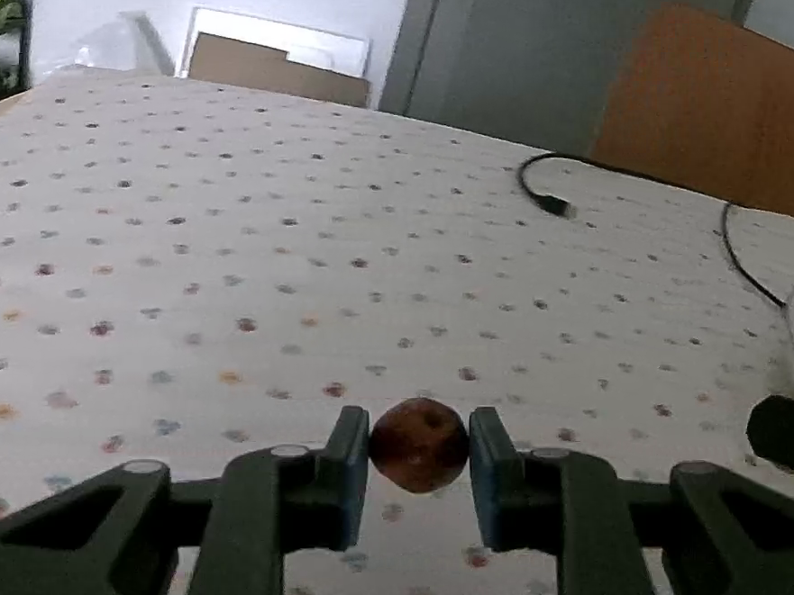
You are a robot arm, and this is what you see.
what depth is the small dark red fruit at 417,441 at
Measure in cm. 14 cm
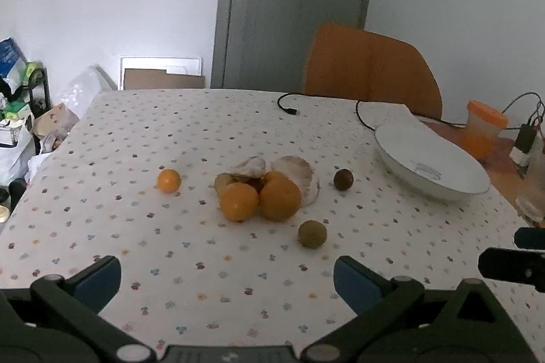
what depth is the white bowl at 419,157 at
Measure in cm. 47 cm
